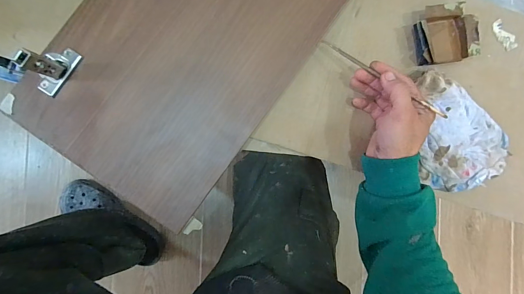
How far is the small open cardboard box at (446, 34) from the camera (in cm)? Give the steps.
Edges: (412, 33), (479, 33)
Actual size ≈ 9.3 cm
Size in the image = 479 − 412 = 67 px
Focal length ≈ 290 px
Distance = focal length × actual size ÷ size in the image = 290 × 9.3 ÷ 67 = 40.3 cm
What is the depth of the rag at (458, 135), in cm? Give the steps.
Edges: (435, 70), (435, 190)
Actual size ≈ 16.6 cm
Size in the image = 190 − 70 = 120 px
Distance = focal length × actual size ÷ size in the image = 290 × 16.6 ÷ 120 = 40.1 cm
